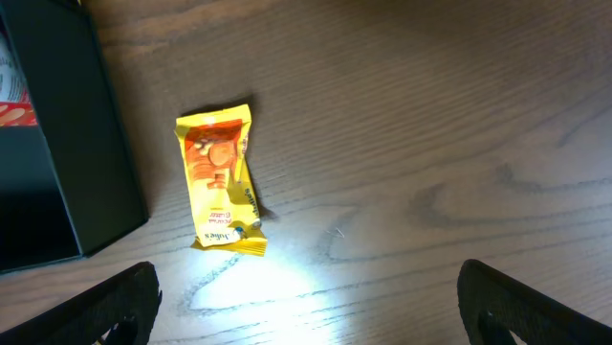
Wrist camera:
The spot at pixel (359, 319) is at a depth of 287 mm.
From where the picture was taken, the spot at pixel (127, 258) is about 282 mm away.
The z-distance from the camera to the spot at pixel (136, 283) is 84 mm.
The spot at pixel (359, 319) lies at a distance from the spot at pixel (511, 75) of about 250 mm.
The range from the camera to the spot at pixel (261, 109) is 261 mm.
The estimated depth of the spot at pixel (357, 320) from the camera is 287 mm.
